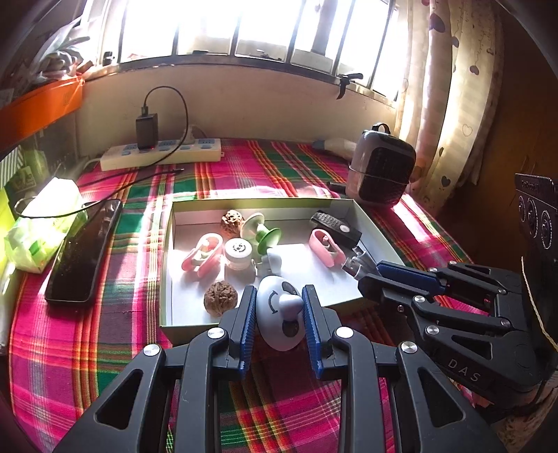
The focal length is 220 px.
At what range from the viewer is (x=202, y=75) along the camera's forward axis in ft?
1.19

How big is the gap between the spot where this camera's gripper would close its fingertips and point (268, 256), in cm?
7.3

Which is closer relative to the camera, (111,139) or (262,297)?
(262,297)

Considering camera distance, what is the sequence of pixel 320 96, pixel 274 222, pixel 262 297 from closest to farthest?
1. pixel 262 297
2. pixel 274 222
3. pixel 320 96

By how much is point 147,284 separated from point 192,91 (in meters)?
0.44

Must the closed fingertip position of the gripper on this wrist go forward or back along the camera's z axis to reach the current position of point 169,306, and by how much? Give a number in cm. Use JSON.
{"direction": "forward", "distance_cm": 2.3}

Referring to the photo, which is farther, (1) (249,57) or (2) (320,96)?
(2) (320,96)

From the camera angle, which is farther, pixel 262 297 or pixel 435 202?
pixel 435 202

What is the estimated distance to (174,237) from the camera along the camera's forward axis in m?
0.22

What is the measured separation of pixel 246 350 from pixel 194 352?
21 millimetres

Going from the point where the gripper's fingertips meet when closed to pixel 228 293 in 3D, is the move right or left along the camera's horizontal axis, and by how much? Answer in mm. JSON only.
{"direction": "left", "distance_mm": 39}

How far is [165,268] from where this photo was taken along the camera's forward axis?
0.16 m

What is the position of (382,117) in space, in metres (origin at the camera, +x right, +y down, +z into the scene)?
(0.346, -0.398, 0.576)

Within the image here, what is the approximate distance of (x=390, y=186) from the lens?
0.33m

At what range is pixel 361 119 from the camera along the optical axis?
561mm

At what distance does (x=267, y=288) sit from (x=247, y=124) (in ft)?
1.61

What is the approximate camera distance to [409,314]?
0.345 feet

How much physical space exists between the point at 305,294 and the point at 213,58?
0.52m

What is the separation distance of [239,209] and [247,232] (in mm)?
42

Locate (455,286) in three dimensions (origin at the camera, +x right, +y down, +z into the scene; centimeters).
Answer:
(13.0, 3.6, 11.5)

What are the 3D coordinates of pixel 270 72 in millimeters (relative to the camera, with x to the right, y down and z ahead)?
(-20, -397, 408)

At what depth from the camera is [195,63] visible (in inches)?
13.31

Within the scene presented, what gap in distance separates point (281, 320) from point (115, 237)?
0.22m

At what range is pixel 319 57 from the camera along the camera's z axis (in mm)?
418

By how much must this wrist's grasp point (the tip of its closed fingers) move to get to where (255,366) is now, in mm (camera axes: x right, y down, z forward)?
(-18, 66, 15)

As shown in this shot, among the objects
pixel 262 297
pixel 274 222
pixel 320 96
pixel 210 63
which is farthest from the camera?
pixel 320 96

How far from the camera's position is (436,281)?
12.1cm
